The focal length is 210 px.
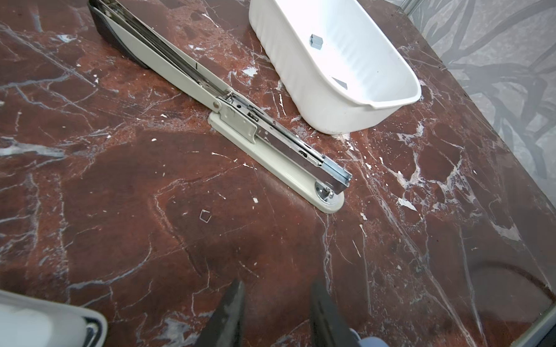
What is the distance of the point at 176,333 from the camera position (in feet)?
0.421

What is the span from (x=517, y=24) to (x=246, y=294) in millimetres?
777

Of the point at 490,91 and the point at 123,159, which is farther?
the point at 490,91

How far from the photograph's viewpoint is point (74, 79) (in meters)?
0.174

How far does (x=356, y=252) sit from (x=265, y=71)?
0.223 metres

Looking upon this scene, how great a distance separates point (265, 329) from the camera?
0.479ft

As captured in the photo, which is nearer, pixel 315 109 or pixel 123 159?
pixel 123 159

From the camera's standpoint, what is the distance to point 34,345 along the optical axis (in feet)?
0.265

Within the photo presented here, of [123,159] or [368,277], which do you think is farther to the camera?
[368,277]

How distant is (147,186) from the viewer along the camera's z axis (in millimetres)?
159

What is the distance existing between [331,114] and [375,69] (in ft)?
0.485

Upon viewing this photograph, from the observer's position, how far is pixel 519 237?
0.315 m

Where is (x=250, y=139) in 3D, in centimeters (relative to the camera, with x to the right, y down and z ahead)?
(-2.6, -3.0, 19.9)

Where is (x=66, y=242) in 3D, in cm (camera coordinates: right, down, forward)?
(-12.9, 4.0, 12.8)

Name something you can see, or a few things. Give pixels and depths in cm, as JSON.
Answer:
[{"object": "red-brown marble tabletop", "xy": [74, 179], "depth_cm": 14.3}]

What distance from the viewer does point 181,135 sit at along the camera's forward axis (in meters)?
0.187

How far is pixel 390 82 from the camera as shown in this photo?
0.291 m

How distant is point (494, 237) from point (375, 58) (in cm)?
28.4
